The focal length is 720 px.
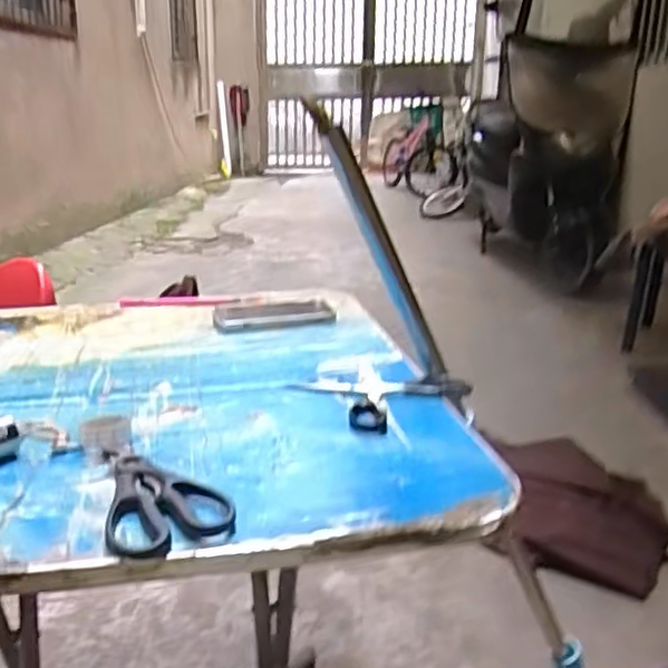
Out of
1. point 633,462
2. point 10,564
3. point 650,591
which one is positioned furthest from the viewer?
point 633,462

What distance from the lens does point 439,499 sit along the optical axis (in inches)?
19.57

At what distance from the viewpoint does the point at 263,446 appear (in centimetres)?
57.6

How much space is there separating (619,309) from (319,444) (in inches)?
94.91

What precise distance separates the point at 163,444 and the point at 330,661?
68.8 centimetres

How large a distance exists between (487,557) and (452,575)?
0.095 metres

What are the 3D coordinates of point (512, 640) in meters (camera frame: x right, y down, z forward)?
(0.277, 0.484, 1.176)

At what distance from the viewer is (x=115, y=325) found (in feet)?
2.902

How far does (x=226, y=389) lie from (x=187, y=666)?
2.087 feet

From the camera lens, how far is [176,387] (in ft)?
2.273

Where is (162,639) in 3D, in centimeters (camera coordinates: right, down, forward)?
(-27.9, 49.1, 114.9)

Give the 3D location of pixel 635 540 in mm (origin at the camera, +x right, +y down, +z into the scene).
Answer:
(517, 357, 1306)

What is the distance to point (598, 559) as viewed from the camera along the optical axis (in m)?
1.303

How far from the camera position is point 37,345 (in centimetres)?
81.2

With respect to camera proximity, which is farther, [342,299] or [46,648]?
[46,648]

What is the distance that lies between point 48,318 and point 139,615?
597 millimetres

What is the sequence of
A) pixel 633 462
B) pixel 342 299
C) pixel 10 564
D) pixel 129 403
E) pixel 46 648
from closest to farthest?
1. pixel 10 564
2. pixel 129 403
3. pixel 342 299
4. pixel 46 648
5. pixel 633 462

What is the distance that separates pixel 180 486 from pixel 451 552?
3.227 feet

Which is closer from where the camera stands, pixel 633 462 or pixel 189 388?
pixel 189 388

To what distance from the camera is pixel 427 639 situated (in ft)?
3.861

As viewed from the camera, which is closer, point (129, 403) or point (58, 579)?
point (58, 579)

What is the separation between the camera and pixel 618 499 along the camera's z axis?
4.556 ft

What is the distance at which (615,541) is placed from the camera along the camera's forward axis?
4.296 feet
